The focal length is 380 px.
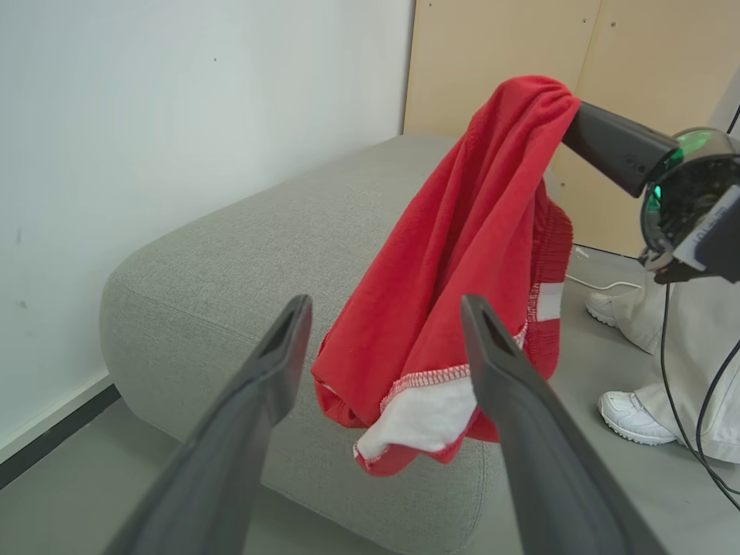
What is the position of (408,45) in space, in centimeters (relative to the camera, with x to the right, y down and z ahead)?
(14.0, -84.5, 136.5)

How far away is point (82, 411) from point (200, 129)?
0.534 meters

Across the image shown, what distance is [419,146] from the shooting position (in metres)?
1.030

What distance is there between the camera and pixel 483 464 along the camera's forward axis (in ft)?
1.174

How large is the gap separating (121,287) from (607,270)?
1.445 metres

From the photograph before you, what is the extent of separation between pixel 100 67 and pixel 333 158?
0.657 meters

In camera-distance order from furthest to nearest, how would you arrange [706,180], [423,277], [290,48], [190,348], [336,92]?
[336,92]
[290,48]
[190,348]
[423,277]
[706,180]

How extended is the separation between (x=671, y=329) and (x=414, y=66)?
4.090 feet

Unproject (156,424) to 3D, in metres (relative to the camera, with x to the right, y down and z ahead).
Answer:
(-0.301, 0.208, 0.520)

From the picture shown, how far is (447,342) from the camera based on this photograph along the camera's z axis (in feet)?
0.611

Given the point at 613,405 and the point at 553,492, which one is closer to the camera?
the point at 553,492

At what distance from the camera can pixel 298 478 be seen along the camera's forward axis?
16.99 inches

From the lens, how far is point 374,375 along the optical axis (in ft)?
0.756

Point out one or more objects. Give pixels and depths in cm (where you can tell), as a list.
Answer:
- floor (656, 499): 58.8 cm
- hanging garment (445, 263)
- wooden panel (506, 46): 130.8 cm

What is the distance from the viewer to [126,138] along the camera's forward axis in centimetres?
58.6

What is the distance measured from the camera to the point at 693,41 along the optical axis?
1104 mm

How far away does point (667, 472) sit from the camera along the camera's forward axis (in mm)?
632

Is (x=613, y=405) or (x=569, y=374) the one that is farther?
(x=569, y=374)
